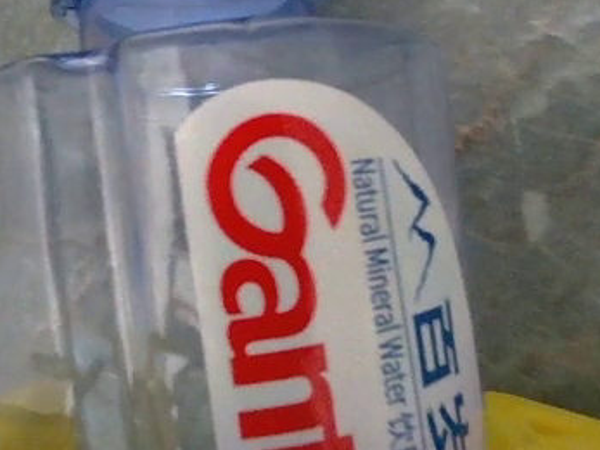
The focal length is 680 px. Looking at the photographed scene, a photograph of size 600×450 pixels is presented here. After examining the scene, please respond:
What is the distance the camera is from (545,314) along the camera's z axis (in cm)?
9.4

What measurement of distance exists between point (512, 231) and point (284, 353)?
0.044 metres

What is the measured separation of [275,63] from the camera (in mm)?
64

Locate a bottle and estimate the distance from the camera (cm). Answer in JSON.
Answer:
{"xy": [227, 277], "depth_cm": 6.3}

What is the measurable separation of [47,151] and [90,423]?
0.027 m

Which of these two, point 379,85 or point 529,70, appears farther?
point 529,70

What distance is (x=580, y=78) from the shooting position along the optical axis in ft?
0.291

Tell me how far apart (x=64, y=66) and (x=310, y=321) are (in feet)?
0.112

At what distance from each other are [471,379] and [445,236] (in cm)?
1.6

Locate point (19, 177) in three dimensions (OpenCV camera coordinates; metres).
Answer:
(-0.028, -0.005, 0.065)

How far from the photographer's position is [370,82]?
67 mm

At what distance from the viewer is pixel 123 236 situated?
0.064 metres

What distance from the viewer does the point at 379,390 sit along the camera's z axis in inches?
2.67

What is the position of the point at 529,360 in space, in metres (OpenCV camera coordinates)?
(0.031, 0.018, 0.095)

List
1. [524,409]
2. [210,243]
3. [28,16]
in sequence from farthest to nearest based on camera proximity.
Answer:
1. [28,16]
2. [524,409]
3. [210,243]

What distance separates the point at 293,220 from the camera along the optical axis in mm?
64

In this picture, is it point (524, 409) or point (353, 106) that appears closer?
point (353, 106)

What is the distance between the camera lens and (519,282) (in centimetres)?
9.5
